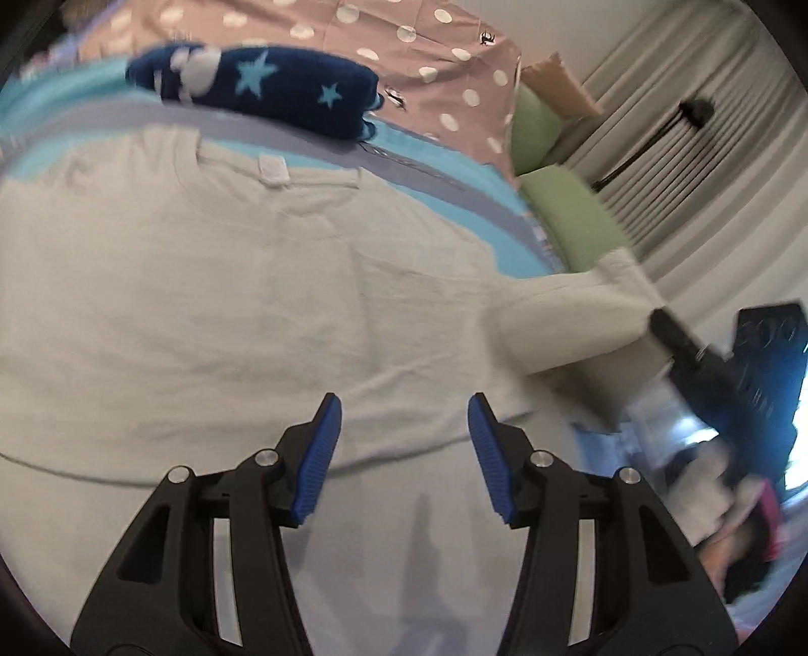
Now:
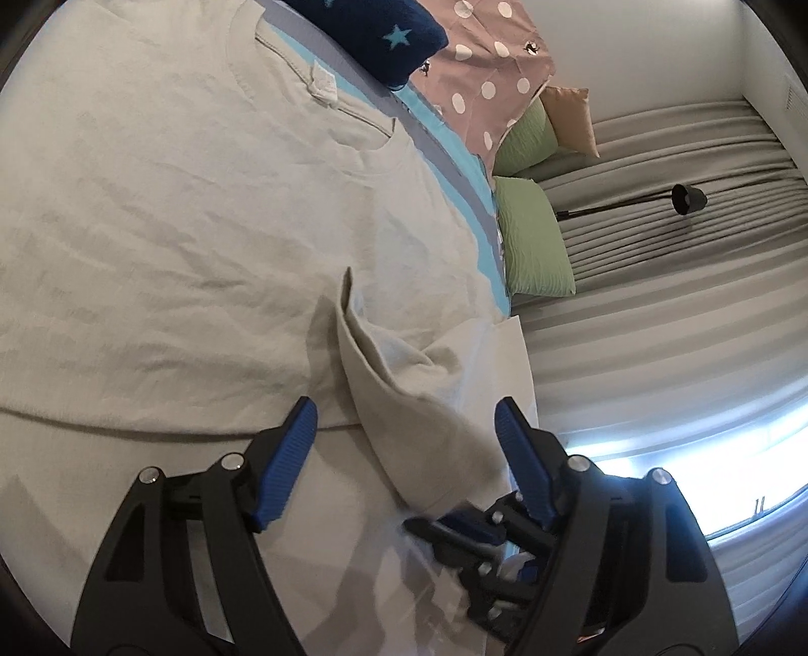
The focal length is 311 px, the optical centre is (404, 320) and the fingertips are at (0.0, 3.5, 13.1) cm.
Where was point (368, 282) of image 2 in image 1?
[359, 328]
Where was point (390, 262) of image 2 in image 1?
[383, 302]
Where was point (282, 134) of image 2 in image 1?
[241, 231]
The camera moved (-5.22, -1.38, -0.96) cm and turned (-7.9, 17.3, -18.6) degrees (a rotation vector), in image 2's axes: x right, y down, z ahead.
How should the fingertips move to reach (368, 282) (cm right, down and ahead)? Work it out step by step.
Match in image 1: (359, 328)
Lens distortion: small
Corrected for the turn = (359, 328) rotated by (7.9, -17.3, 18.6) degrees = (263, 251)
Disparity in x = 263 - 368 = -105 px
Pixels from centre = 263 - 404 = -141 px
Depth = (focal length * move right - pixels from centre * move ahead) / disparity = (311 * (-5.22) - (-141) * (-0.96)) / (-105) = (-1623.42 - 135.36) / (-105) = -1758.78 / (-105) = 16.8 cm
Right of the camera = (x - centre x) * depth / focal length = (368 - 404) * 16.8 / 311 = -1.9 cm
Down from the camera = (y - centre y) * depth / focal length = (282 - 320) * 16.8 / 311 = -2.1 cm
Offset = (right, down, depth) - fingertips = (-1.9, -2.1, 16.8) - (0.0, 3.5, 13.1) = (-1.9, -5.6, 3.7) cm
Between the fingers? no
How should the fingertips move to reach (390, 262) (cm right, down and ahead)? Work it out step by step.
Match in image 1: (383, 302)
Lens distortion: small
Corrected for the turn = (383, 302) rotated by (7.9, -17.3, 18.6) degrees = (299, 234)
Disparity in x = 299 - 390 = -91 px
Pixels from centre = 299 - 404 = -105 px
Depth = (focal length * move right - pixels from centre * move ahead) / disparity = (311 * (-5.22) - (-105) * (-0.96)) / (-91) = (-1623.42 - 100.8) / (-91) = -1724.22 / (-91) = 18.9 cm
Right of the camera = (x - centre x) * depth / focal length = (390 - 404) * 18.9 / 311 = -0.9 cm
Down from the camera = (y - centre y) * depth / focal length = (262 - 320) * 18.9 / 311 = -3.5 cm
Offset = (right, down, depth) - fingertips = (-0.9, -3.5, 18.9) - (0.0, 3.5, 13.1) = (-0.9, -7.0, 5.8) cm
Between the fingers? no
